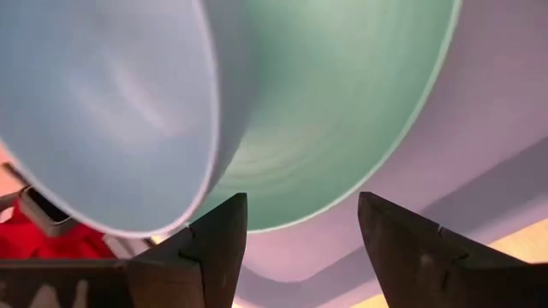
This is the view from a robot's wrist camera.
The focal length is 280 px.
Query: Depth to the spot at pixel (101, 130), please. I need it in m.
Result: 0.15 metres
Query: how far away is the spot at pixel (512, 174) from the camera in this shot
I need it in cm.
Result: 12 centimetres
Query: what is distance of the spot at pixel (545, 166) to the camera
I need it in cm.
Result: 11 centimetres
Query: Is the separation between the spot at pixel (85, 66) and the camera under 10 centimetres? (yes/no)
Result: no
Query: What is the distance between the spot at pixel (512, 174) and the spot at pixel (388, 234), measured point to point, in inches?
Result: 3 inches
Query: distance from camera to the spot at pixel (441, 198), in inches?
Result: 6 inches
